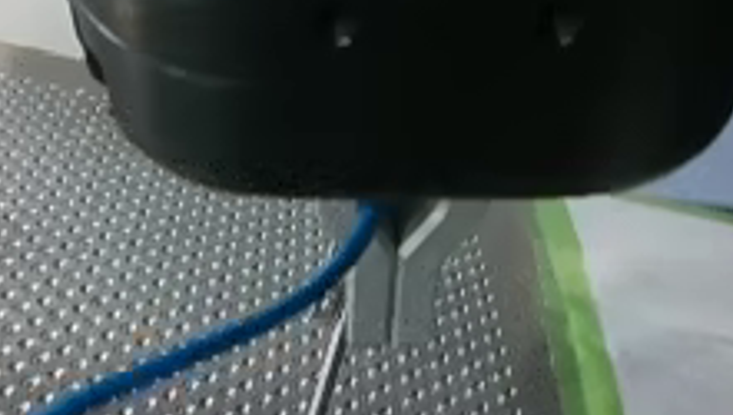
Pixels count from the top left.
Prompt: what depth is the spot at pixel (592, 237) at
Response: About 83 cm from the camera.

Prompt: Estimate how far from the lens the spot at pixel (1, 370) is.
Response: That's 51 cm.

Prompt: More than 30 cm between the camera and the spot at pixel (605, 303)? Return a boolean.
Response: true

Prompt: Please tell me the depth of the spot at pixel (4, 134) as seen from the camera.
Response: Looks like 72 cm.

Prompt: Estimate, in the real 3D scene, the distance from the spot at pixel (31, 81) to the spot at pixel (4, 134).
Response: I'd say 10 cm.

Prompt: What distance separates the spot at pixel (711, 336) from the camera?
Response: The depth is 75 cm.

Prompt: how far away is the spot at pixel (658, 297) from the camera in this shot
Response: 77 cm or so.

